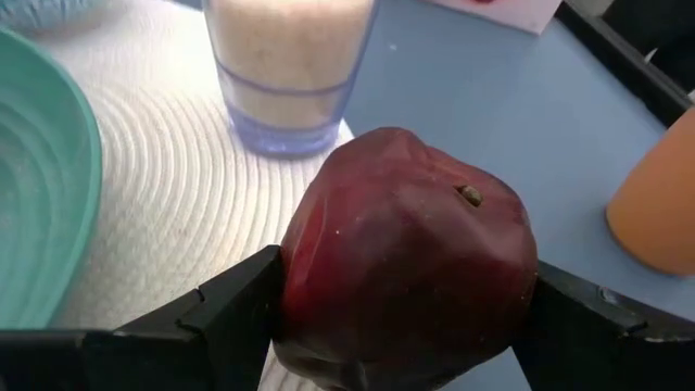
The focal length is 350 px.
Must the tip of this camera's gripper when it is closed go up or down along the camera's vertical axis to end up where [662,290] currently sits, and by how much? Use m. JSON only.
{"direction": "down", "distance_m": 0.028}

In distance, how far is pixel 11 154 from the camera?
138 millimetres

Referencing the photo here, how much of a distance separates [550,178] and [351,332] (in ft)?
0.625

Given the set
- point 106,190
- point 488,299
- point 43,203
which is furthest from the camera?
point 106,190

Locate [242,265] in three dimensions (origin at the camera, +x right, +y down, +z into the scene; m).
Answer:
(-0.027, 0.017, 0.088)

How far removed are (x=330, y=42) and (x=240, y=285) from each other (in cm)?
9.3

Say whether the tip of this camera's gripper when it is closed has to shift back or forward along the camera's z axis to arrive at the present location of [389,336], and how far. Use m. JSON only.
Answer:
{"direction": "back", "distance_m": 0.034}

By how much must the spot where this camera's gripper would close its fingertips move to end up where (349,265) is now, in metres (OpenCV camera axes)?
(-0.011, -0.005, -0.037)

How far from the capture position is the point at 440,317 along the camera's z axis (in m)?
0.074

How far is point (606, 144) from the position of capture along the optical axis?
251 millimetres

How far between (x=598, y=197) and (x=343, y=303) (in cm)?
20.8

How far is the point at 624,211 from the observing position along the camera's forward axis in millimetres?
189

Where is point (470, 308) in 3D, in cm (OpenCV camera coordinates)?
(2.5, 2.3, 7.3)

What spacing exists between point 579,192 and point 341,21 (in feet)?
0.582

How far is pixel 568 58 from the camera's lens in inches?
13.15

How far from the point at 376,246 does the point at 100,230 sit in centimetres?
12.3

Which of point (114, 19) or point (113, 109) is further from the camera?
point (114, 19)

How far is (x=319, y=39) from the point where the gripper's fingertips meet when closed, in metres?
0.079

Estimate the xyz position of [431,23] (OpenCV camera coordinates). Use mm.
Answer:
(76, -161, 324)

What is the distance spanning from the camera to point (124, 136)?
16.9cm

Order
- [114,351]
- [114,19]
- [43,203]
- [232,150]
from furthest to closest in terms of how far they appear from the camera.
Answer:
[114,19] → [232,150] → [43,203] → [114,351]

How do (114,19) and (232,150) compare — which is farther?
(114,19)

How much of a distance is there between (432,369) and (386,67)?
22.3 centimetres

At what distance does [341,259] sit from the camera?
7.2 centimetres

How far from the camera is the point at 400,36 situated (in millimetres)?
294

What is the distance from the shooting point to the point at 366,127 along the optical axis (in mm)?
211
